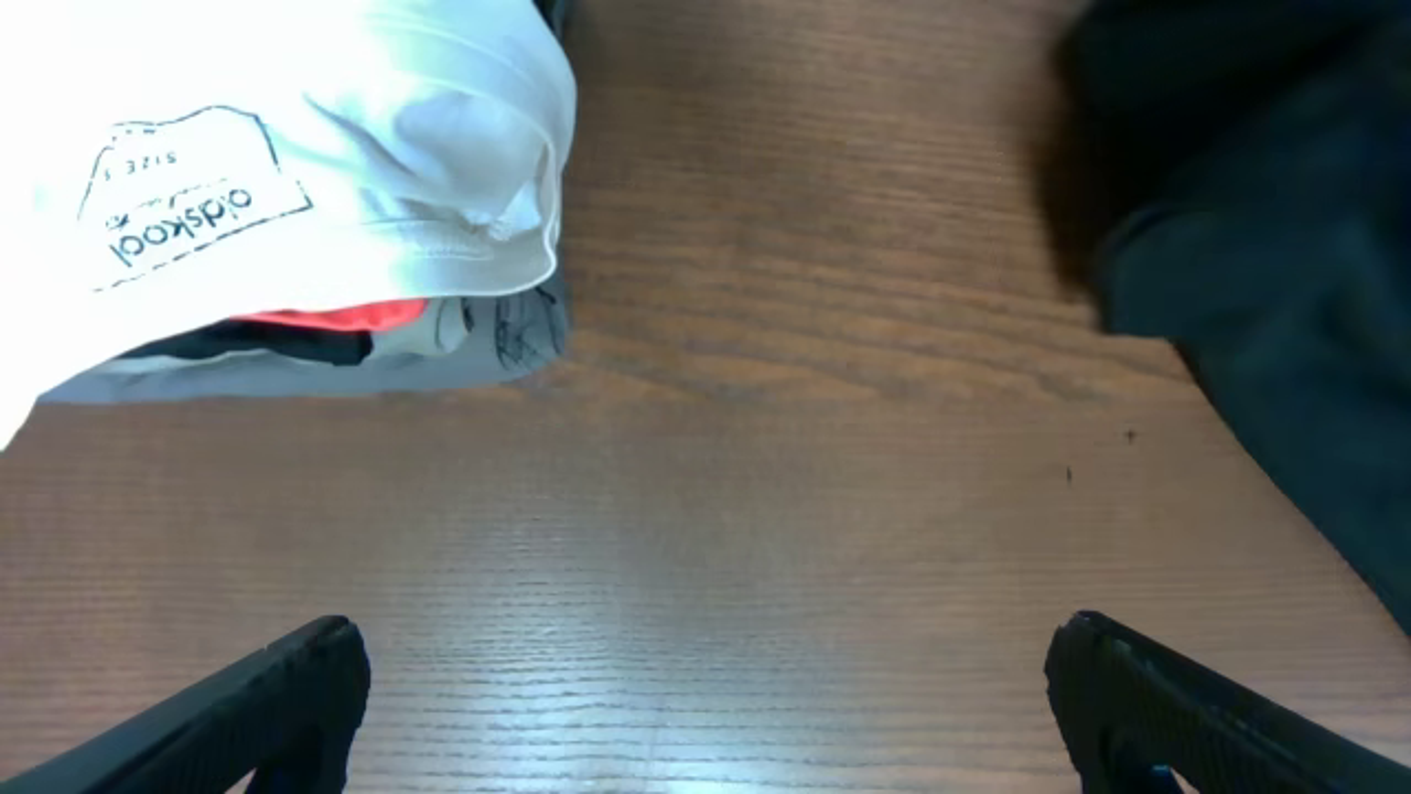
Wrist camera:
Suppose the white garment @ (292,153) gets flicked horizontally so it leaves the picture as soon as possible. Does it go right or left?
left
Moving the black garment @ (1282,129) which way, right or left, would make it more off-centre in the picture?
right
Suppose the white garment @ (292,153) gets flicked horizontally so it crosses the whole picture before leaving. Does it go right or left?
right
